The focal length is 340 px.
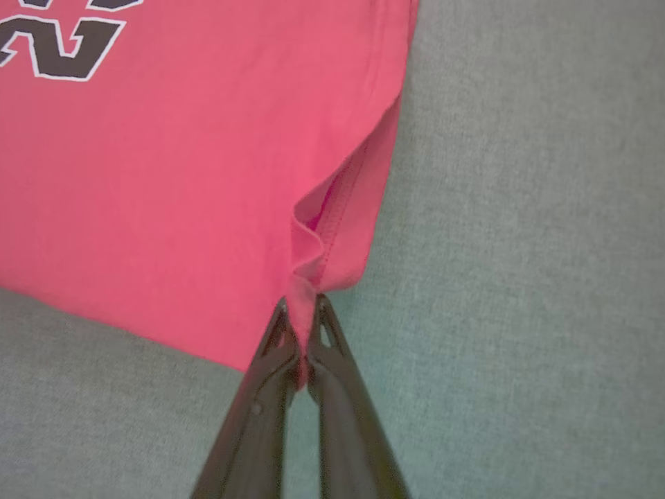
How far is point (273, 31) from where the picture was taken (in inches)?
6.94

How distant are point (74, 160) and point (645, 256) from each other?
276 millimetres

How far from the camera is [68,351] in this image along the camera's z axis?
0.141 metres

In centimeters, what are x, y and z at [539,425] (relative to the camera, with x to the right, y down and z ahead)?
(9.1, 7.7, 15.1)

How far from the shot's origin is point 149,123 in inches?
6.27

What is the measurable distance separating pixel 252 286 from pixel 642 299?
7.09 inches

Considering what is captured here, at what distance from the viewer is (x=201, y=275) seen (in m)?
0.144

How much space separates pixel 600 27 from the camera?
20.9cm

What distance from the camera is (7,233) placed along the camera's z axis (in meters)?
0.144

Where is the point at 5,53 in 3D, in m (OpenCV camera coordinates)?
(-0.171, -0.104, 0.163)

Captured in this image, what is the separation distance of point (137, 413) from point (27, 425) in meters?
0.054

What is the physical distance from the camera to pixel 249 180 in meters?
0.155

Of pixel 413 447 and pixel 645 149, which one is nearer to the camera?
pixel 413 447

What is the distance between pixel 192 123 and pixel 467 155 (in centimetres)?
13.3

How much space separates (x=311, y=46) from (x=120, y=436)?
20.6 cm

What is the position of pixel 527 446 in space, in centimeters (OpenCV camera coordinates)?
(8.5, 8.6, 14.9)

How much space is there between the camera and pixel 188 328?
0.467 feet

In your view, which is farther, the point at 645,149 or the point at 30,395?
the point at 645,149

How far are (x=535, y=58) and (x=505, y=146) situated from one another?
0.191ft

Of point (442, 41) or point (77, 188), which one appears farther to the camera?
point (442, 41)

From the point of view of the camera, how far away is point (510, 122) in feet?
0.598
